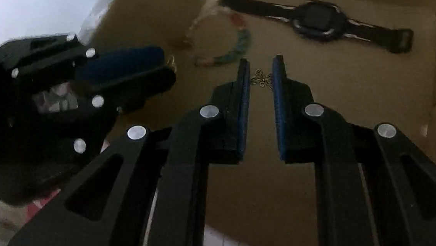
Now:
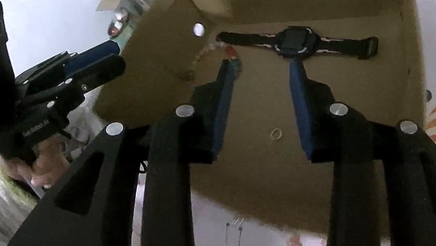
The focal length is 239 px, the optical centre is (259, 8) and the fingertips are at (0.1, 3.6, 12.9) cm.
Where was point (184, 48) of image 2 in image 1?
[181, 10]
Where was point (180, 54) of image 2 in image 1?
[176, 16]
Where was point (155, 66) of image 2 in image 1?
[145, 29]
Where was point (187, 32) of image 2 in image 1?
out of view
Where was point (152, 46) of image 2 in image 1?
[144, 5]
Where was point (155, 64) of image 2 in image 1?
[146, 27]
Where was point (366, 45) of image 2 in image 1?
[398, 37]
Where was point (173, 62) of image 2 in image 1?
[167, 26]
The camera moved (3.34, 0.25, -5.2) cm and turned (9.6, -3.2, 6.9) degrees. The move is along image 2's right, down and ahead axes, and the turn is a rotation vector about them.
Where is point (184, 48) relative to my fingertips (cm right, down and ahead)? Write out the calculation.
In image 1: (181, 10)
Lens distortion: too large to triangulate
Depth ≈ 33.6 cm
Right of the camera ≈ -11.0 cm
Down from the camera ≈ 5.8 cm
Offset = (right, down, depth) − fingertips = (-11.0, 5.8, 33.6) − (0.1, 3.6, 12.9) = (-11.1, 2.2, 20.7) cm
Would closing now pinch that exact spot? no
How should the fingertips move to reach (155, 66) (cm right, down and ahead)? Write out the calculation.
In image 1: (145, 29)
Lens distortion: too large to triangulate
Depth ≈ 29.1 cm
Right of the camera ≈ -13.9 cm
Down from the camera ≈ 7.7 cm
Offset = (right, down, depth) − fingertips = (-13.9, 7.7, 29.1) − (0.1, 3.6, 12.9) = (-14.0, 4.1, 16.2) cm
Would closing now pinch that exact spot? no
